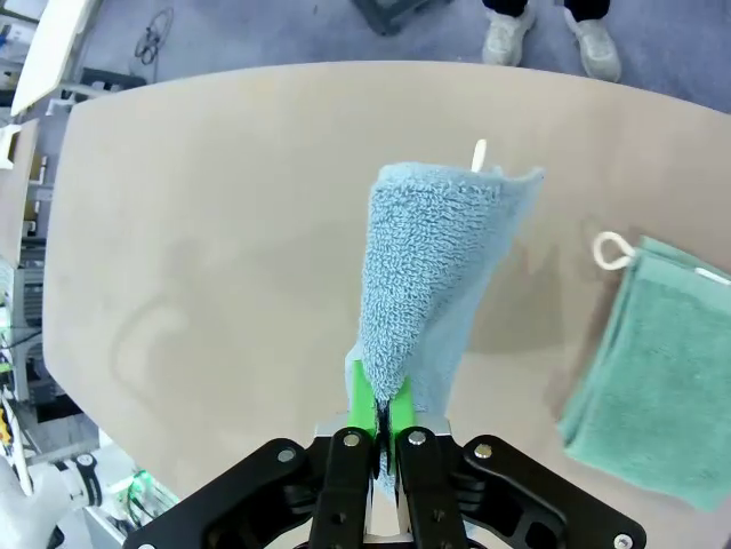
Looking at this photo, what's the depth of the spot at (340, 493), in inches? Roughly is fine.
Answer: around 3 in
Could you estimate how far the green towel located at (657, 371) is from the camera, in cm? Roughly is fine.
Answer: around 25 cm
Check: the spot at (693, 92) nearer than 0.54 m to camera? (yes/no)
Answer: no
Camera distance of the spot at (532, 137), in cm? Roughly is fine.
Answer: around 31 cm
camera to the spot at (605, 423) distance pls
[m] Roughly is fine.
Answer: around 0.26 m
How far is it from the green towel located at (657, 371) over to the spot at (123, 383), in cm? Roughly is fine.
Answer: around 68 cm
